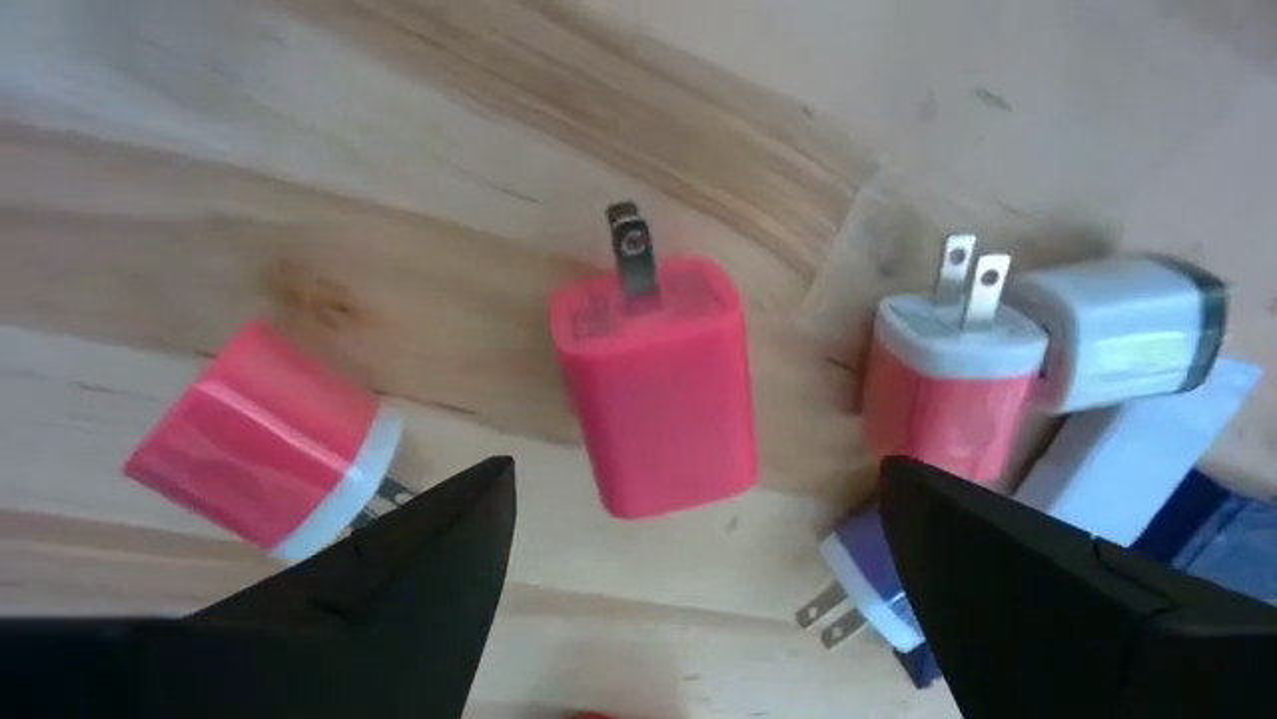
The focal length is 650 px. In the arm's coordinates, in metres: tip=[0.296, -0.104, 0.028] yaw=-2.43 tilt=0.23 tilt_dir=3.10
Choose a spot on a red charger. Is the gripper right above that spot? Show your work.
Red charger: at (655, 392)
Going straight down, the gripper lands at: (694, 453)
Offset right in the image ~ -0.007 m
Offset up in the image ~ 0.014 m
Image right, in the arm's axes = (cos(yaw), sin(yaw)) = (cos(-2.43), sin(-2.43)) = (-0.757, -0.653)
Image up, in the arm's axes = (-sin(yaw), cos(yaw)) = (0.653, -0.757)
Move = offset right * image right + offset up * image up = -0.007 * (-0.757, -0.653) + 0.014 * (0.653, -0.757) = (0.014, -0.006) m
Goal = tip + move = (0.296, -0.104) + (0.014, -0.006) = (0.310, -0.110) m
Distance to move = sqrt(0.014**2 + (-0.006)**2) = 0.015 m
Lined up (within 0.02 m)? 0.015 < 0.02, so yes
